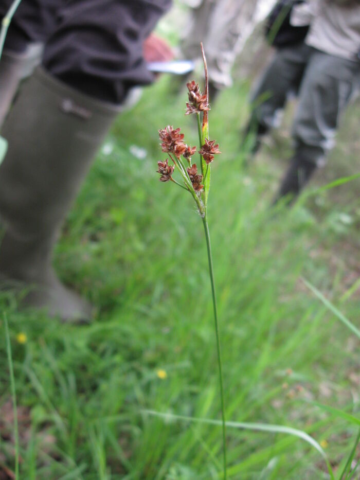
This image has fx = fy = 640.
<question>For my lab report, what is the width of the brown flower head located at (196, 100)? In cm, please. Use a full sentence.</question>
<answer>Measured across, the brown flower head located at (196, 100) comes to 0.7 cm.</answer>
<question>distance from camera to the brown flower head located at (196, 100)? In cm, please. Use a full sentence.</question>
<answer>The distance from the camera to the brown flower head located at (196, 100) is 21.8 cm.</answer>
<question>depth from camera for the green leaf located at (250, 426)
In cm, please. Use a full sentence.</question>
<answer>From where the picture was taken, the green leaf located at (250, 426) is about 30.6 cm away.</answer>
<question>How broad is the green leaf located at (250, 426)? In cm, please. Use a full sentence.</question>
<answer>Width-wise, the green leaf located at (250, 426) comes in at 0.3 cm.</answer>
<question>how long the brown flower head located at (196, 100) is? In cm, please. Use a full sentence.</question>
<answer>Taking its longest dimension, the brown flower head located at (196, 100) measures about 1.1 cm.</answer>
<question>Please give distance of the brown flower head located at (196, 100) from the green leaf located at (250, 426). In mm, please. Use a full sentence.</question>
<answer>distance from the brown flower head located at (196, 100) to the green leaf located at (250, 426) is roughly 165 mm</answer>
